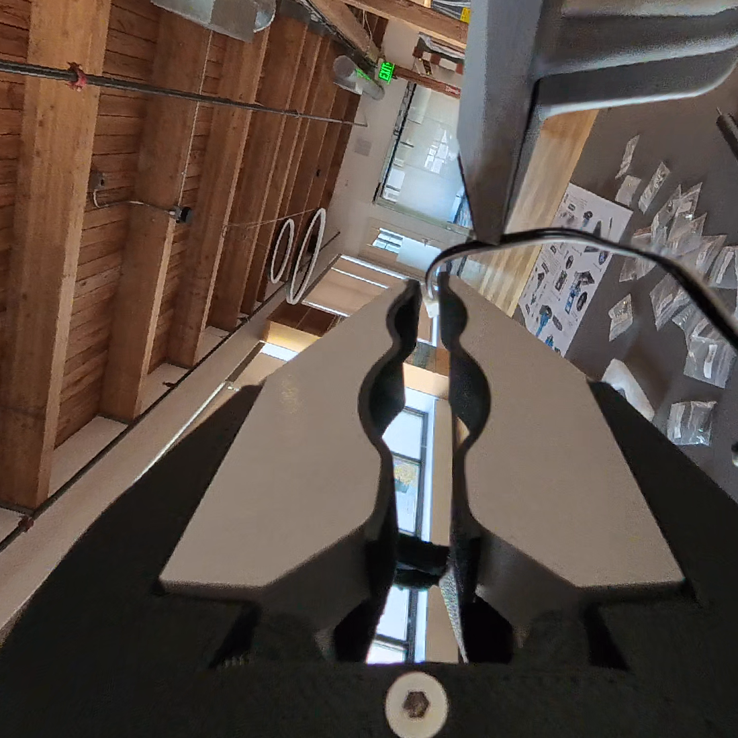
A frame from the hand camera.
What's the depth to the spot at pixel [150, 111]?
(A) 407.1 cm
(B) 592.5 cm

A

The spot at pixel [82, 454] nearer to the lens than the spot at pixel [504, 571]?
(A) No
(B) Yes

A

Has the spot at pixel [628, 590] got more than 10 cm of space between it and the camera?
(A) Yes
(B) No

B

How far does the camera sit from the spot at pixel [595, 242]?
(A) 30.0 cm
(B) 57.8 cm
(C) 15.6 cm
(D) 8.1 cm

C

